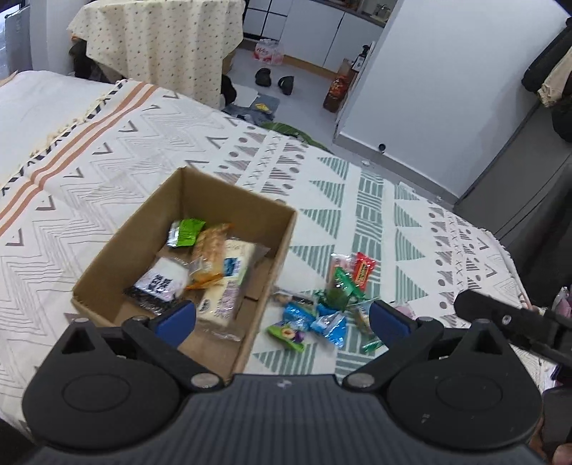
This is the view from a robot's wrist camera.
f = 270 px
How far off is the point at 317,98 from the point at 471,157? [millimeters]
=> 1194 millimeters
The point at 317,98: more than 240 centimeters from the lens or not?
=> no
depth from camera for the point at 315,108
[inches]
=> 67.9 inches
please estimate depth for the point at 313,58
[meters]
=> 2.142 meters
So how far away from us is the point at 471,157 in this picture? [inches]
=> 49.8 inches
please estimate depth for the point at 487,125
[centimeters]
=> 107.3 centimeters
